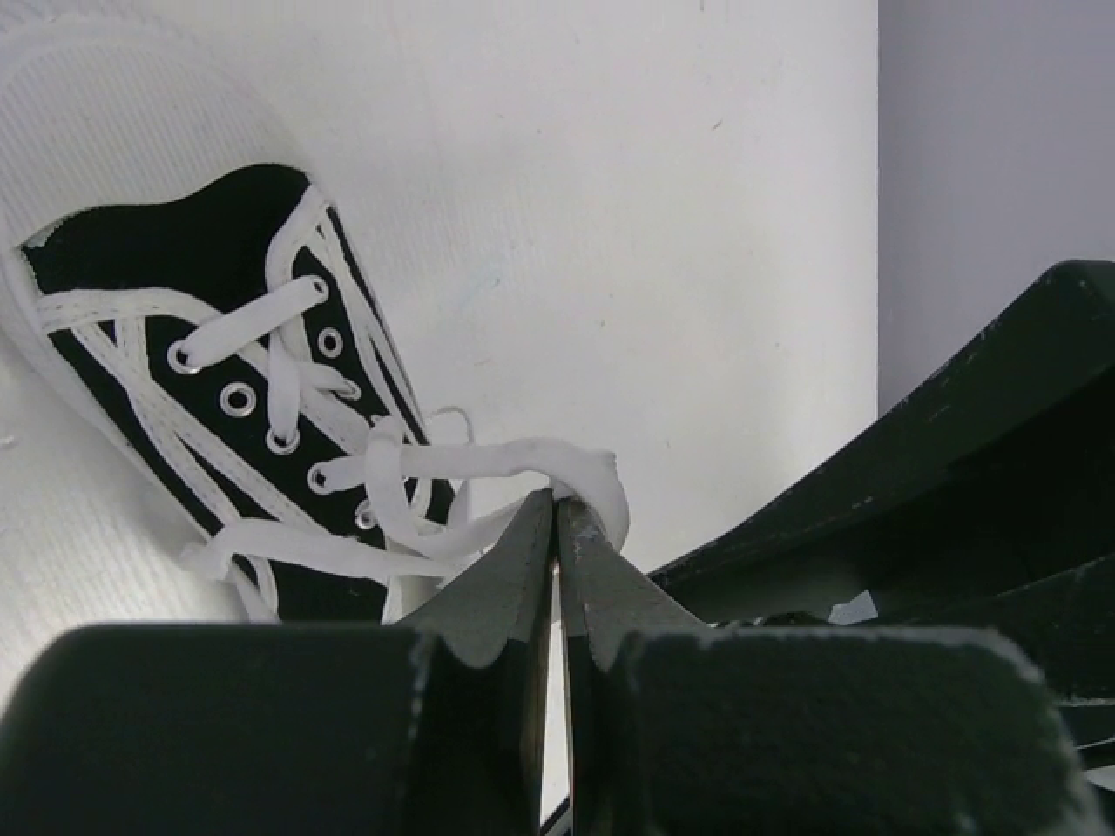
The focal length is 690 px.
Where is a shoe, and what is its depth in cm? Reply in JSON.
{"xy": [187, 295], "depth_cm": 17.0}
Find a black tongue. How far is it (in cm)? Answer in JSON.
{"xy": [199, 244], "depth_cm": 17.5}
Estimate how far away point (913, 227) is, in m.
0.660
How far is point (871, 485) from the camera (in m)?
0.133
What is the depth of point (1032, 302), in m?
0.119
